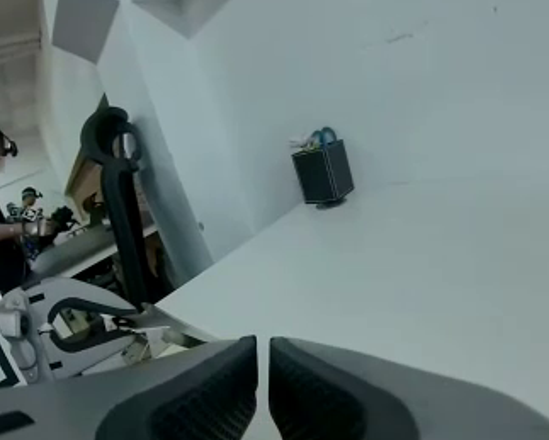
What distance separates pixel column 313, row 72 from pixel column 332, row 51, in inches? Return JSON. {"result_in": 2.5}
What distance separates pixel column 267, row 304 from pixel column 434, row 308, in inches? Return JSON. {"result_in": 7.0}
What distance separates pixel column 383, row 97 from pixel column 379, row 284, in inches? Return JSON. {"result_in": 15.5}
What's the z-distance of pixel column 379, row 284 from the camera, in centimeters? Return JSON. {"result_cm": 27.0}
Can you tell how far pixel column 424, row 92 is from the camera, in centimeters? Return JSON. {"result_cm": 42.1}
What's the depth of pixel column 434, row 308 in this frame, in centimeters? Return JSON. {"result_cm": 21.1}
